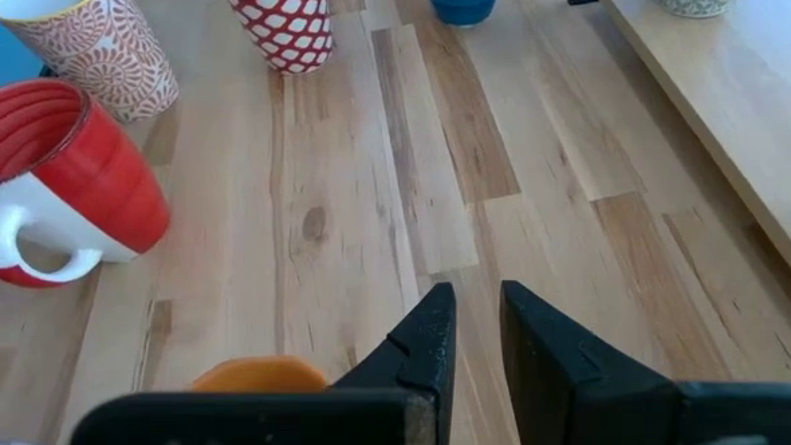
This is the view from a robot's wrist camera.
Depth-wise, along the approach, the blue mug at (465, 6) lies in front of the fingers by fourteen inches.
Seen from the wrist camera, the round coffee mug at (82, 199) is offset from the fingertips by eight inches to the left.
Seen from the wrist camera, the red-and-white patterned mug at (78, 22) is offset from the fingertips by eleven inches to the left.
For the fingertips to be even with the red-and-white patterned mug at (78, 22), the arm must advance ten inches.
